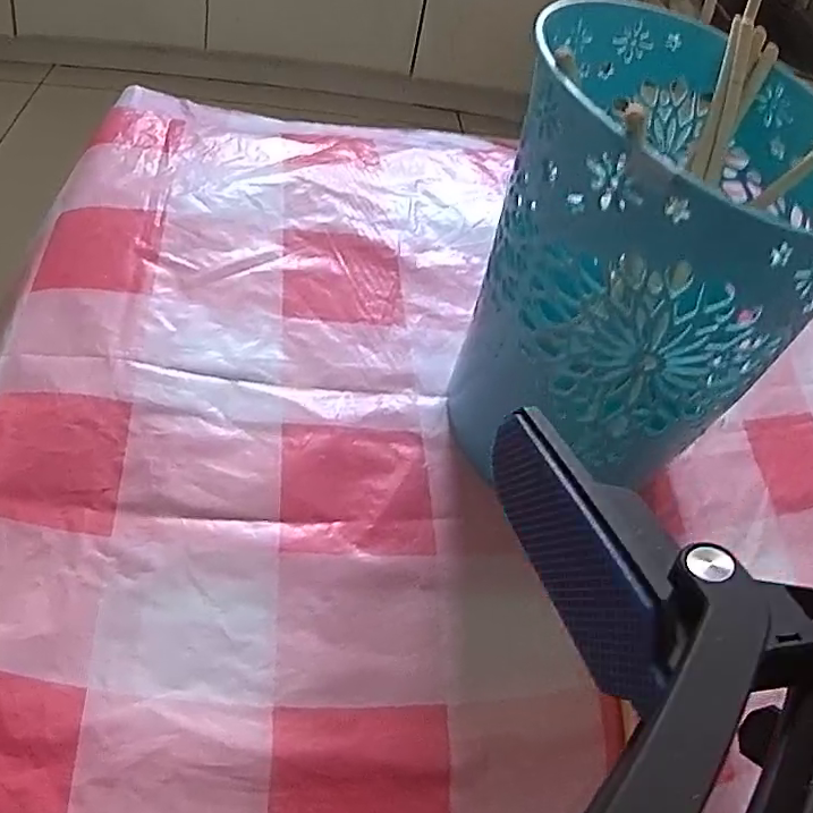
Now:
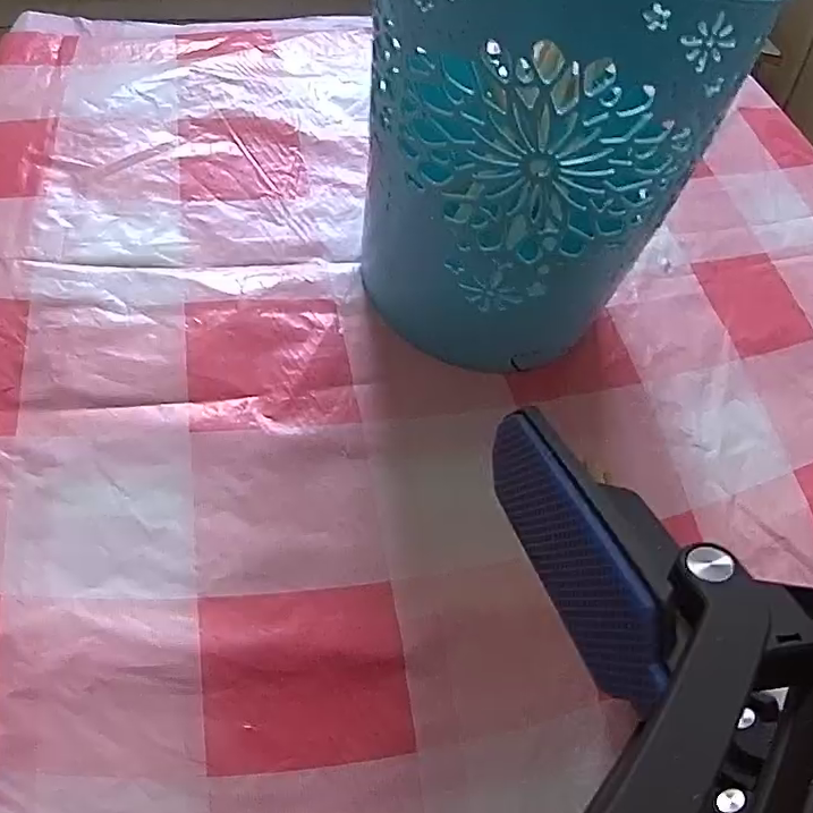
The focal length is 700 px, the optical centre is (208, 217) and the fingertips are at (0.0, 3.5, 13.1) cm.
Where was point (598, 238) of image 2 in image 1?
[680, 420]
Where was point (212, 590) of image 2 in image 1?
[286, 700]
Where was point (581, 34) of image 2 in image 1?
[713, 261]
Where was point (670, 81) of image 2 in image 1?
[777, 304]
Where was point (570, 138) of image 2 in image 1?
[681, 342]
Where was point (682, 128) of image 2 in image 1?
[775, 338]
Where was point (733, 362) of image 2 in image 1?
[768, 518]
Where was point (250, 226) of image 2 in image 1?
[346, 350]
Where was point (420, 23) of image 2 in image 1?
[566, 219]
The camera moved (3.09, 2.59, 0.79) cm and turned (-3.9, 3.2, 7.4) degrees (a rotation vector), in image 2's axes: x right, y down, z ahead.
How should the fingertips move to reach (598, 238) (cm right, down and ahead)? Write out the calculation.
Match in image 1: (680, 420)
Lens distortion: too large to triangulate
Depth by eye ≈ 17.6 cm
Right of the camera ≈ 11.0 cm
Down from the camera ≈ 0.6 cm
From the fingertips = (right, down, depth) - fingertips = (11.0, 0.6, 17.6) - (0.0, 3.5, 13.1) = (11.0, -2.9, 4.5) cm
Between the fingers? no
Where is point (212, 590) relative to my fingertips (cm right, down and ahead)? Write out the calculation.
Match in image 1: (286, 700)
Lens distortion: too large to triangulate
Depth by eye ≈ 18.0 cm
Right of the camera ≈ 0.1 cm
Down from the camera ≈ 10.7 cm
From the fingertips = (right, down, depth) - fingertips = (0.1, 10.7, 18.0) - (0.0, 3.5, 13.1) = (0.1, 7.2, 4.9) cm
Between the fingers? no
